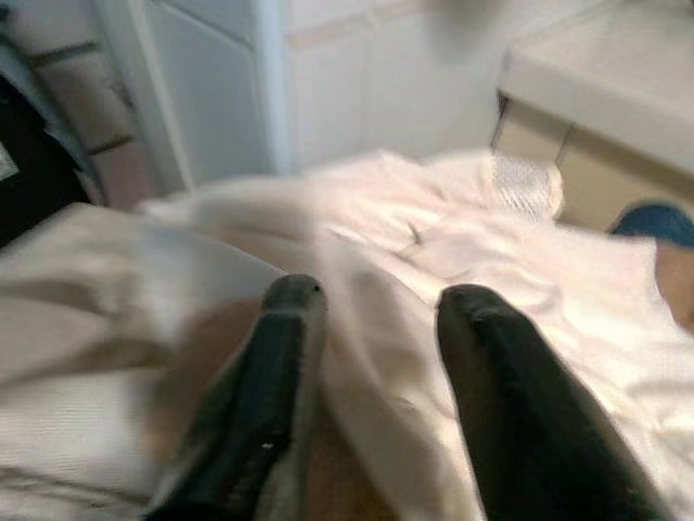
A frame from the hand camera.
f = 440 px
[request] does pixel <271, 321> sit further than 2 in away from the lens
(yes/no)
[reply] yes
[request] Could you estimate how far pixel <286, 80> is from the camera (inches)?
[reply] 10 in
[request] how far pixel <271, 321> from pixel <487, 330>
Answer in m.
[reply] 0.04 m
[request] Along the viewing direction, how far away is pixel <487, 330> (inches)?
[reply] 3 in
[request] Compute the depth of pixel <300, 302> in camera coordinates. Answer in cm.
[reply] 8 cm
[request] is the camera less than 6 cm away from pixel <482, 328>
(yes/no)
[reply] no
